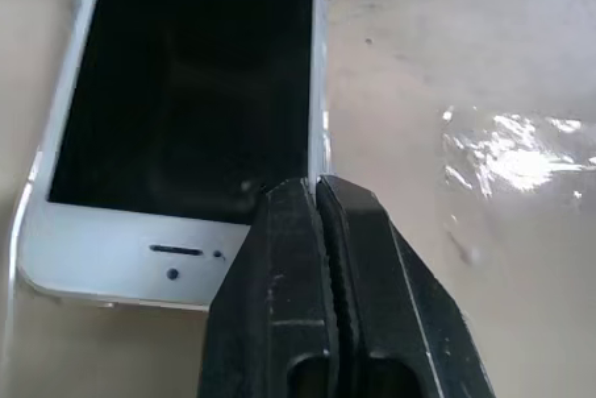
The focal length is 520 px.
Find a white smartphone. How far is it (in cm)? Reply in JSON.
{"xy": [188, 106], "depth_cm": 11.0}
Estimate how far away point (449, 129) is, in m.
0.132
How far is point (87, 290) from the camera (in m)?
0.093
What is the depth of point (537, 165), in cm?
13.2
